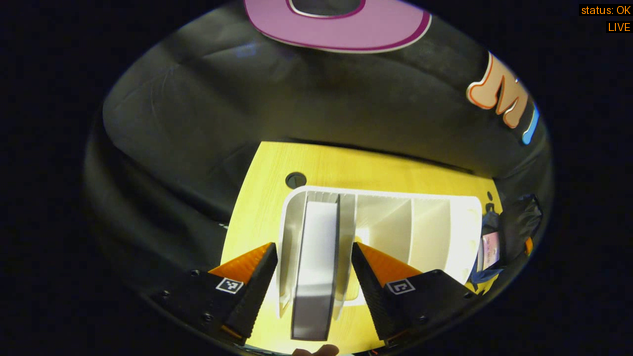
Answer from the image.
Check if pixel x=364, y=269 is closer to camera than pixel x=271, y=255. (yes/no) yes
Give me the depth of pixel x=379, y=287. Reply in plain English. 72 mm.
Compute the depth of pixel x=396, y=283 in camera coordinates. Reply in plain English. Around 66 mm.
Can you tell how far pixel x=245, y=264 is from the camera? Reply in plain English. Roughly 99 mm.
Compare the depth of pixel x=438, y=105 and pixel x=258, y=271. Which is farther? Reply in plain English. Pixel x=438, y=105 is further away.
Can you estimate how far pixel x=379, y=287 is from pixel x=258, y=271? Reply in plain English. It comes to 85 mm.
